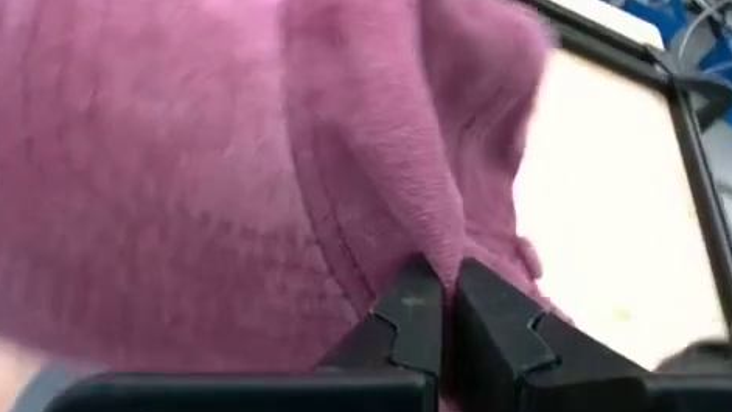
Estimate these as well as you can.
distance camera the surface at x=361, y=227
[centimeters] about 10.2 cm
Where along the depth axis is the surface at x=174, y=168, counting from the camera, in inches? about 4.3 in
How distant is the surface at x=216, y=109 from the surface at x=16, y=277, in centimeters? about 6.3 cm
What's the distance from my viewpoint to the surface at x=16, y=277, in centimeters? about 12.1 cm
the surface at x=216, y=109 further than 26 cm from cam no
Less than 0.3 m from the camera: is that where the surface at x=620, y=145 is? no
